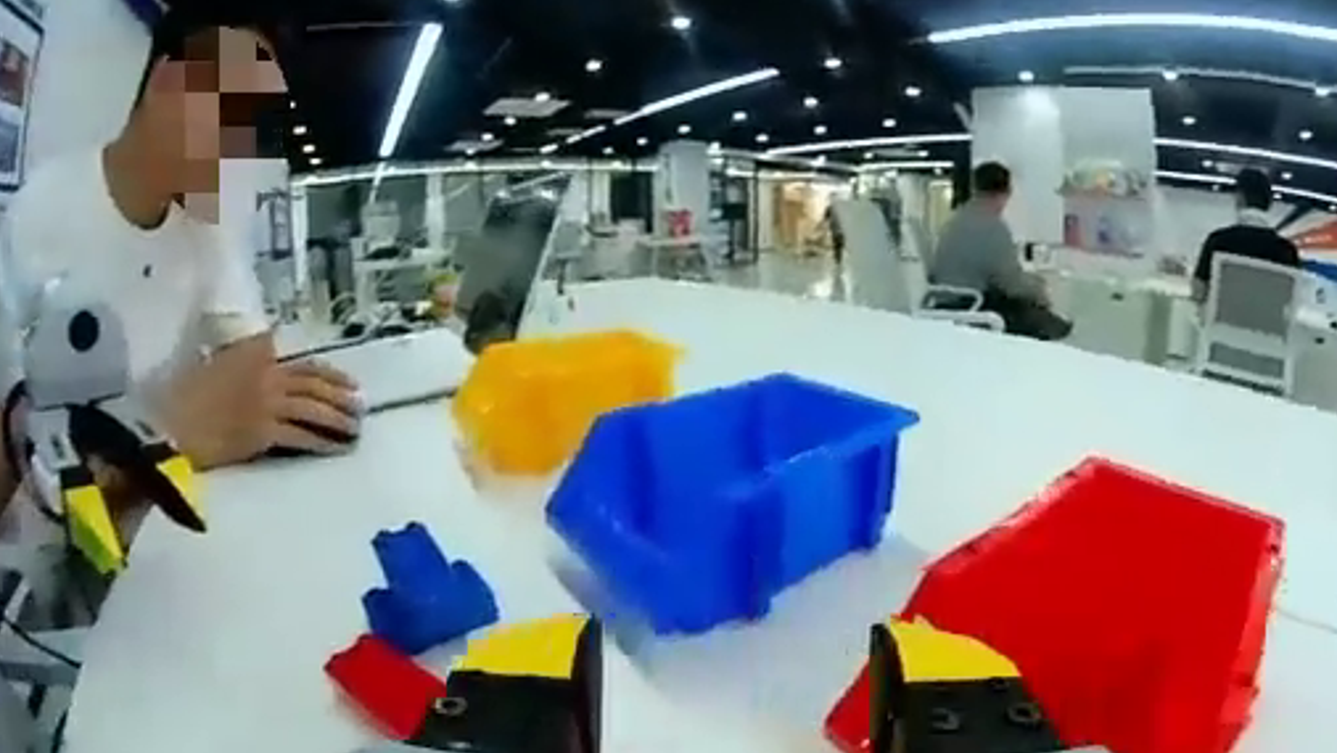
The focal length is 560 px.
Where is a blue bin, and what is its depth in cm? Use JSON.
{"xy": [717, 545], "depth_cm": 21.3}
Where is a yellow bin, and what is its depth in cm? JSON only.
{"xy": [529, 400], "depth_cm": 37.9}
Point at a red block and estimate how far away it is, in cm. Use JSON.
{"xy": [389, 688], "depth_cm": 15.3}
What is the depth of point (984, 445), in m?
0.44
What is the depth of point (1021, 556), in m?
0.18
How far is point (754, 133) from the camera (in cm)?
514.4
